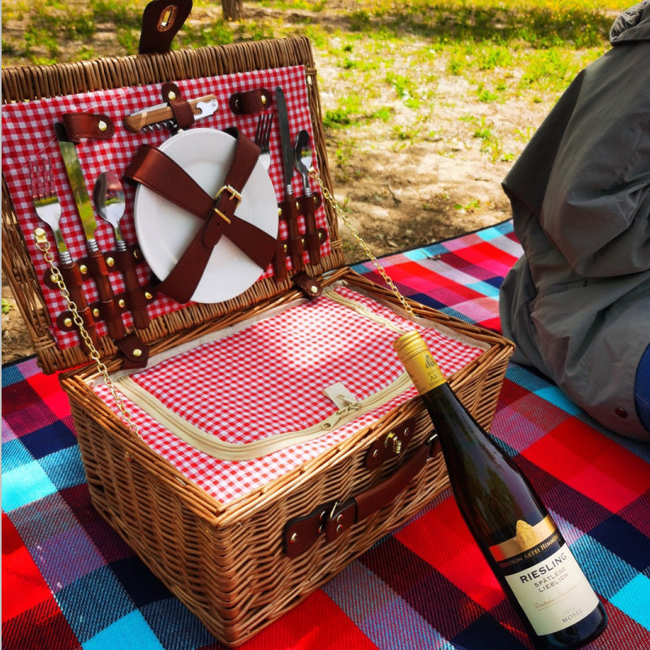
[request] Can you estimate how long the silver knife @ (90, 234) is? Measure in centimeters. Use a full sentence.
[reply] The actual length of the silver knife @ (90, 234) is close to 20.8 cm.
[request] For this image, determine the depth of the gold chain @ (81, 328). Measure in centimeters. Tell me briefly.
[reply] The gold chain @ (81, 328) is at a depth of 91.4 cm.
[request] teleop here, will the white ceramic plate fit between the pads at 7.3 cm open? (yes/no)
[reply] no
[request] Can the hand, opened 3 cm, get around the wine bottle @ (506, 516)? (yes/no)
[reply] no
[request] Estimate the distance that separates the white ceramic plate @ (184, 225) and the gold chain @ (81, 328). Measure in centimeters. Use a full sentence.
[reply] The estimated distance from the gold chain @ (81, 328) to the white ceramic plate @ (184, 225) is 15.0 cm.
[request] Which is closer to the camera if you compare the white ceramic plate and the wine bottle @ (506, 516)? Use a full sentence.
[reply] Looking at the white ceramic plate and the wine bottle @ (506, 516), the camera sits closer to the wine bottle.
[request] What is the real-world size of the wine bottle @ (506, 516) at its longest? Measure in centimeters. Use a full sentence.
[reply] The object referred to as the wine bottle @ (506, 516) is roughly 30.1 cm long.
